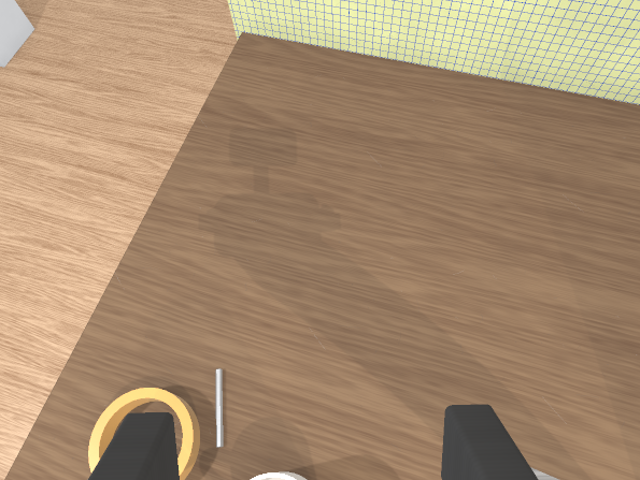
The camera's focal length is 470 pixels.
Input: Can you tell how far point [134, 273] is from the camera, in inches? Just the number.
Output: 20.6
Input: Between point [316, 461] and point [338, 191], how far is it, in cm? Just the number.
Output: 28.9
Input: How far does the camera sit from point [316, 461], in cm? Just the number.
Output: 43.3
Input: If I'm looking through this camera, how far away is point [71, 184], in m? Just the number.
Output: 1.486
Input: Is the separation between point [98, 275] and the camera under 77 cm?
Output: no
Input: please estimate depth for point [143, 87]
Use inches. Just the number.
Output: 65.1
